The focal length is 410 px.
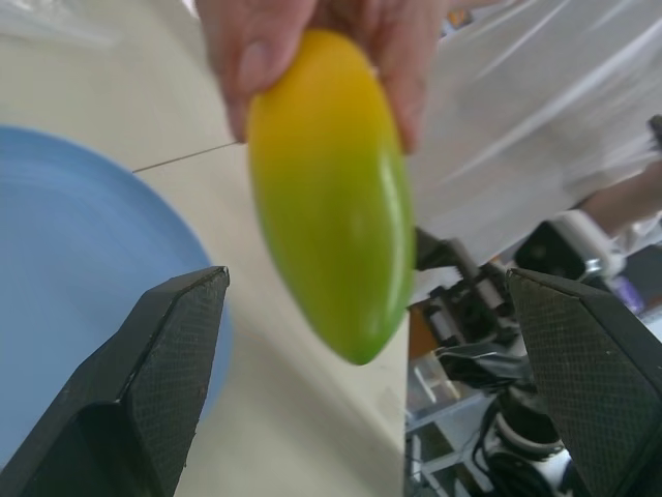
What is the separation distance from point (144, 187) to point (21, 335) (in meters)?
0.13

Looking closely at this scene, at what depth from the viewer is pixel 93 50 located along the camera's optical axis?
367 millimetres

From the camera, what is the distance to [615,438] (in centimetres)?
6.5

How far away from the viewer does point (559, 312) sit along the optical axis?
8.1 centimetres

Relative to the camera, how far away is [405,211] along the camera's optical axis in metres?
0.11

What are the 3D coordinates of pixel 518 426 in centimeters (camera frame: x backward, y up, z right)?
(-37.3, -16.2, 17.2)

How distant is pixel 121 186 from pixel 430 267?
21.3 centimetres

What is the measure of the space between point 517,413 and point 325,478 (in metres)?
0.19

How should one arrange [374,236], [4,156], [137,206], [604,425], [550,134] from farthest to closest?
[550,134]
[137,206]
[4,156]
[374,236]
[604,425]

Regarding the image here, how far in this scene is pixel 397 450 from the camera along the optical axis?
1.436 ft

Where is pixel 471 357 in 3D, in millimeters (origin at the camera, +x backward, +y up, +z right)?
(-189, -50, 65)

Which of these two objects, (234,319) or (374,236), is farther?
(234,319)

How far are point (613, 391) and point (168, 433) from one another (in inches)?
2.90

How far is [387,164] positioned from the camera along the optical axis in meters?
0.10

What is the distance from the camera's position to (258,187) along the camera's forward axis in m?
0.11

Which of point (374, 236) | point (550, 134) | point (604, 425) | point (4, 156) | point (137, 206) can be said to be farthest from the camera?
point (550, 134)

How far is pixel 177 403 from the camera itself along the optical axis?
72mm

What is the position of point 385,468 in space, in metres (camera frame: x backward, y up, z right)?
(-0.397, -0.213, 0.052)

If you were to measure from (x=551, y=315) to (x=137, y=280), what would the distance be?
0.807 ft

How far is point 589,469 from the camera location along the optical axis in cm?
7.1

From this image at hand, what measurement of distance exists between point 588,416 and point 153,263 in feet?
0.87

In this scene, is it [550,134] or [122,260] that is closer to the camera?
[122,260]

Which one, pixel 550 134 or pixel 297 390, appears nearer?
pixel 297 390
